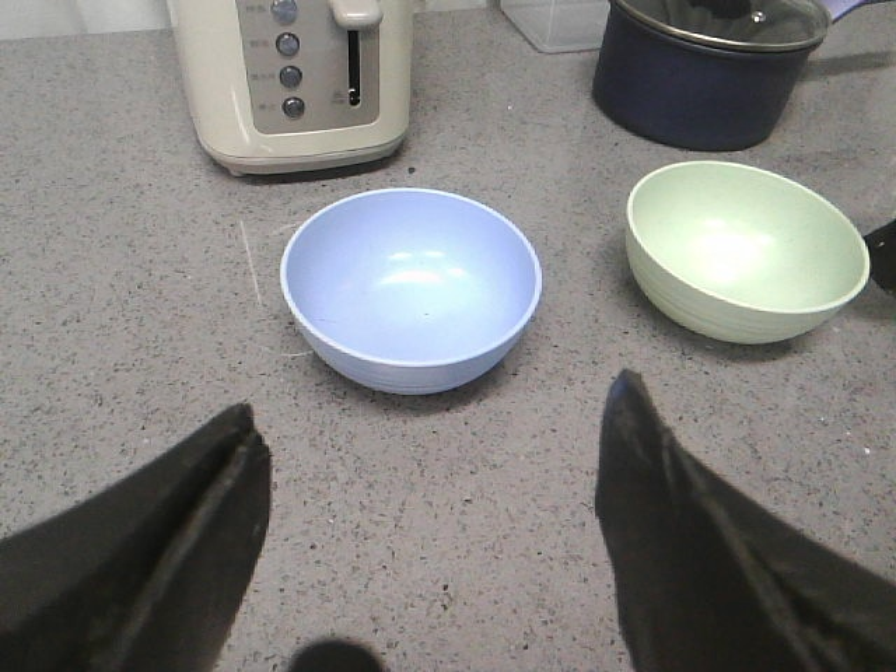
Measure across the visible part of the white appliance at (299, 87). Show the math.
Actual size ≈ 14.5 cm
Opposite edges: (185, 87), (409, 87)
Size in the image = 409 - 185 = 224 px
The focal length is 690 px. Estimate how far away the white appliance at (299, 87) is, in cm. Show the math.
Distance = focal length * actual size / size in the image = 690 * 14.5 / 224 = 44.7 cm
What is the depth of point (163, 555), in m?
0.078
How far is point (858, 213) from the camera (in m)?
0.512
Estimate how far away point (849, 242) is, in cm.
40.0
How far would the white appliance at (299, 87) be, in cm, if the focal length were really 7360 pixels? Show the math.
Distance = focal length * actual size / size in the image = 7360 * 14.5 / 224 = 476.4 cm
